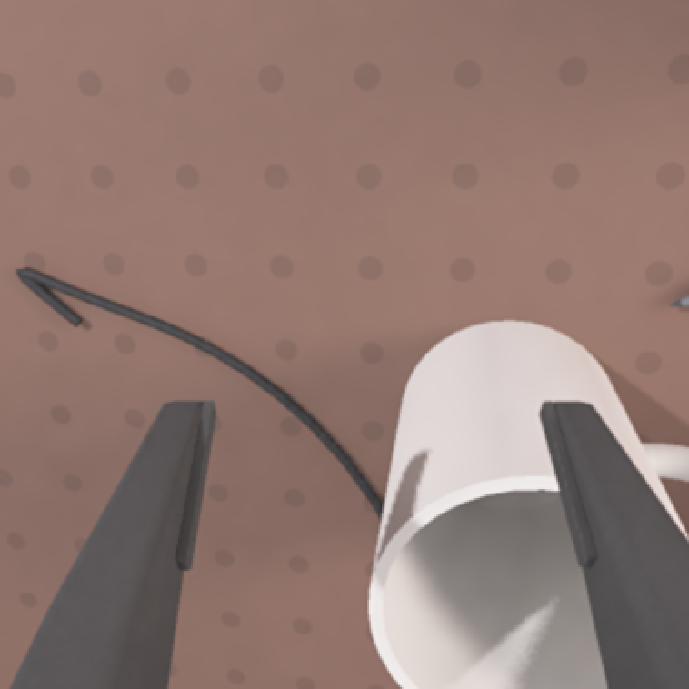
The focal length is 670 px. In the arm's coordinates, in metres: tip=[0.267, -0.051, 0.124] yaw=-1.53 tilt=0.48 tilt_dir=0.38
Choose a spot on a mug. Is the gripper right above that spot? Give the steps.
Mug: pixel (509, 557)
Spot straight below the gripper: (413, 265)
Offset right in the picture ~ 0.036 m
Offset up in the picture ~ -0.088 m
Picture right, in the arm's axes = (cos(yaw), sin(yaw)) = (cos(-1.53), sin(-1.53)) = (0.041, -0.999)
Picture up, in the arm's axes = (-sin(yaw), cos(yaw)) = (0.999, 0.041)
Move = offset right * picture right + offset up * picture up = 0.036 * (0.041, -0.999) + (-0.088) * (0.999, 0.041) = (-0.086, -0.040) m
Target = tip + move = (0.267, -0.051) + (-0.086, -0.040) = (0.181, -0.091) m
Length of the move = sqrt((-0.086)**2 + (-0.040)**2) = 0.095 m
Lined up (within 0.02 m)? 0.095 >= 0.02, so no
